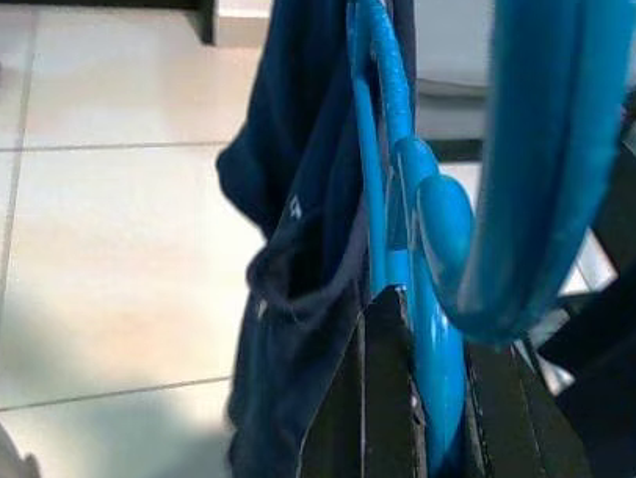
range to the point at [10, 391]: 0.92m
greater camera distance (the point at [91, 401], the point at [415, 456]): the point at [91, 401]
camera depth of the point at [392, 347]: 0.08m
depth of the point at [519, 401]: 0.07m
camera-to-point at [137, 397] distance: 0.92m
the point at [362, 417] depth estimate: 0.07m
